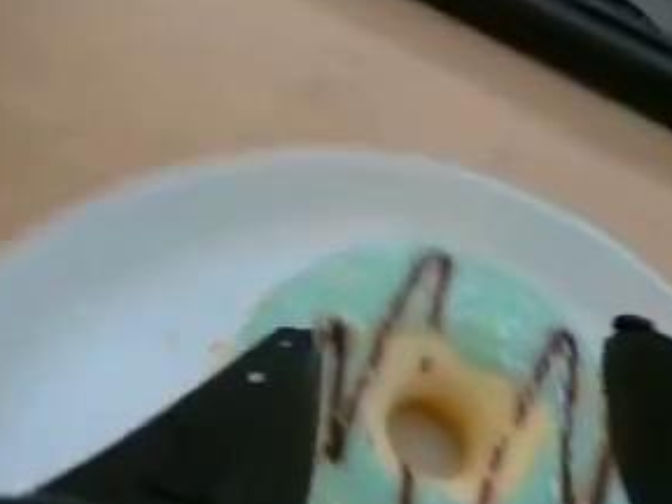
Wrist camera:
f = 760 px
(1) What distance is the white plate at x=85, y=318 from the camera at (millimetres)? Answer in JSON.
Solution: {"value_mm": 159}
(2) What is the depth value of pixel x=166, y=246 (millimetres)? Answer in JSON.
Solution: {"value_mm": 169}
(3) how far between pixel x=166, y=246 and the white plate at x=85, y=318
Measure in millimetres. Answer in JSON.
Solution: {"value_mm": 23}
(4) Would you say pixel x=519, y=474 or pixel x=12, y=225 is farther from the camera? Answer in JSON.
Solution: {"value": "pixel x=12, y=225"}
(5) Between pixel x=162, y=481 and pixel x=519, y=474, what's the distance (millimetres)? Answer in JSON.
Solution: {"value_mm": 98}
